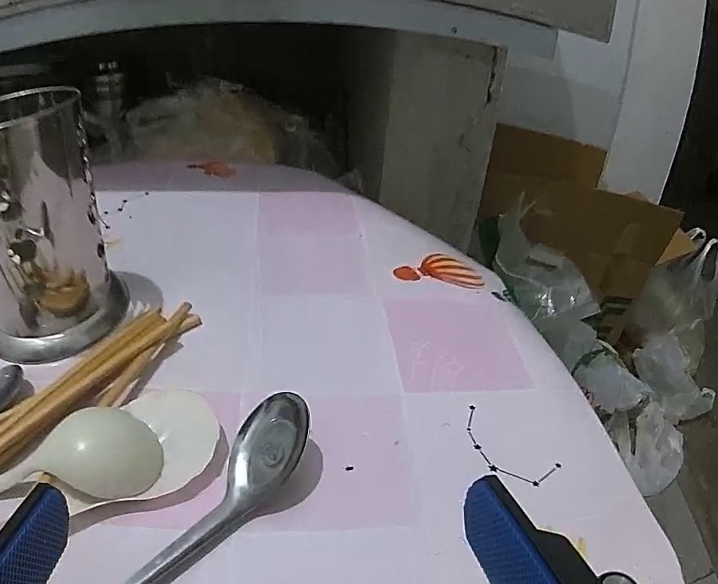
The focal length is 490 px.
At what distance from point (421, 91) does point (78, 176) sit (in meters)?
0.377

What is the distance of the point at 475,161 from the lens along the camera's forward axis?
1.865 ft

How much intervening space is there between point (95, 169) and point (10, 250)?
0.309m

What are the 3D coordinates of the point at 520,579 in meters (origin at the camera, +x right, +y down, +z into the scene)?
(0.035, 0.055, 0.082)

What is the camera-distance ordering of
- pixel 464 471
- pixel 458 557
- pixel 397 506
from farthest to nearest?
pixel 464 471, pixel 397 506, pixel 458 557

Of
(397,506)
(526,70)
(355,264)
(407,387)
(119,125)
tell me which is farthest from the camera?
(526,70)

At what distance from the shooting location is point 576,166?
1.156 meters

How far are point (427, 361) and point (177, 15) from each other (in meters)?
0.397

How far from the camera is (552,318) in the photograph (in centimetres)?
67.2

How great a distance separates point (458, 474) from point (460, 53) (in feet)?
1.427

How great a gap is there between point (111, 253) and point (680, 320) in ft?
4.234

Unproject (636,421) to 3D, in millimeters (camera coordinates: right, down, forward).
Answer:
(614, 250, 913)

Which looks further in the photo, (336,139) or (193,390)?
(336,139)

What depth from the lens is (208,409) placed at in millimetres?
251

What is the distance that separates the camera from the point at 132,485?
20.8 cm

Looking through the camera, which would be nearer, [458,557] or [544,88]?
[458,557]

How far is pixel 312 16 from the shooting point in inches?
17.29

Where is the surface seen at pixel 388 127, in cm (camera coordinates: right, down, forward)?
(3.8, -18.4, 53.0)

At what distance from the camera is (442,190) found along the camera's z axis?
58.6 cm

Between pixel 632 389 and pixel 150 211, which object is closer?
pixel 150 211

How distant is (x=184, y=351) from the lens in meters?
0.307

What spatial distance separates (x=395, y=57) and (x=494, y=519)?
1.604 ft

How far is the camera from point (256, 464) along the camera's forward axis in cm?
22.6
